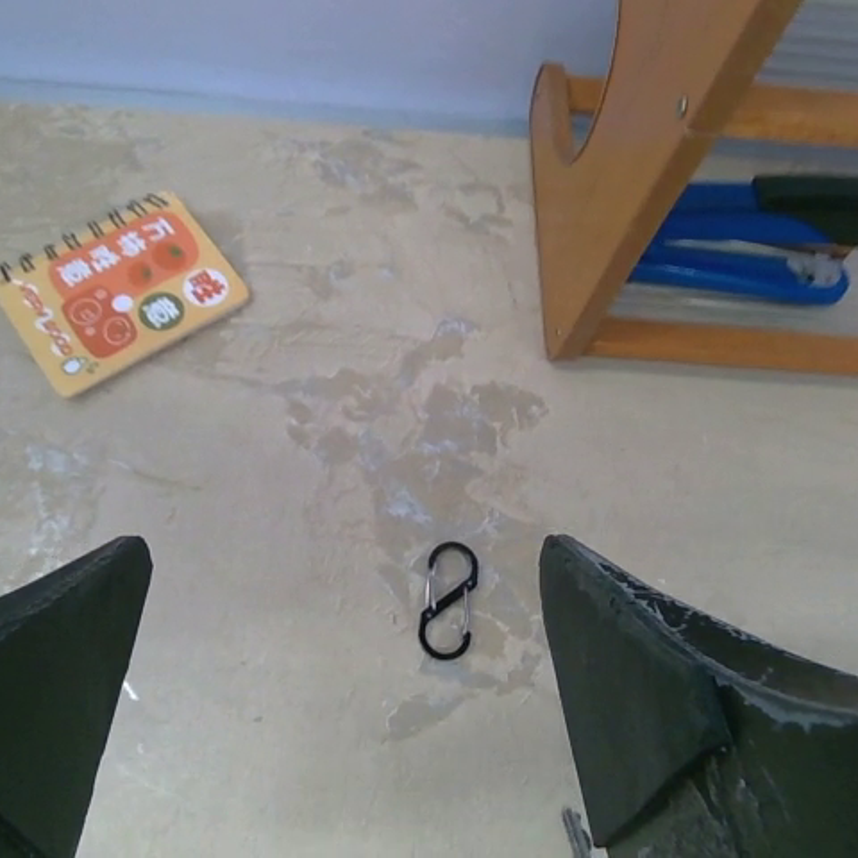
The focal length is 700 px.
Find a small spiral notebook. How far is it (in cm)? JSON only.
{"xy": [124, 286], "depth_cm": 34.8}
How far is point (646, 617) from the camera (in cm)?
9.6
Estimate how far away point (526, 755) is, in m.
0.280
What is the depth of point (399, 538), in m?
0.314
